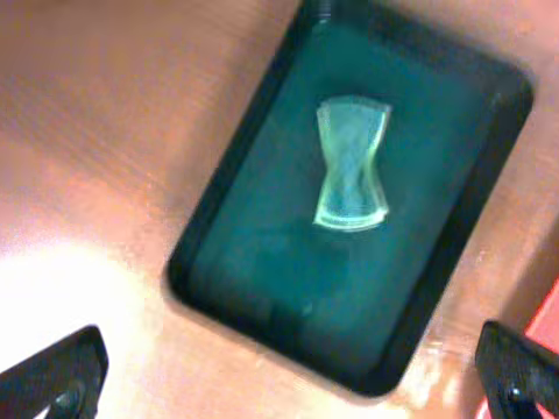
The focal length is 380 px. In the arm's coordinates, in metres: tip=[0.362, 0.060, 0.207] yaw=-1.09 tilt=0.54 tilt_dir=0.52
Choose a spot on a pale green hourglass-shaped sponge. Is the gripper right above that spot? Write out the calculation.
Pale green hourglass-shaped sponge: at (351, 163)
Where the gripper would land: (299, 273)
Gap right in the picture: about 0.039 m
Gap up in the picture: about 0.086 m
Picture right, in the arm's axes = (cos(yaw), sin(yaw)) = (cos(-1.09), sin(-1.09)) = (0.462, -0.887)
Picture up, in the arm's axes = (-sin(yaw), cos(yaw)) = (0.887, 0.462)
Move = gap right * picture right + gap up * picture up = 0.039 * (0.462, -0.887) + 0.086 * (0.887, 0.462) = (0.094, 0.005) m
New position = tip + move = (0.362, 0.060) + (0.094, 0.005) = (0.456, 0.065) m
Length of the move = sqrt(0.094^2 + 0.005^2) = 0.094 m
Lined up (within 0.02 m)? 0.094 >= 0.02, so no
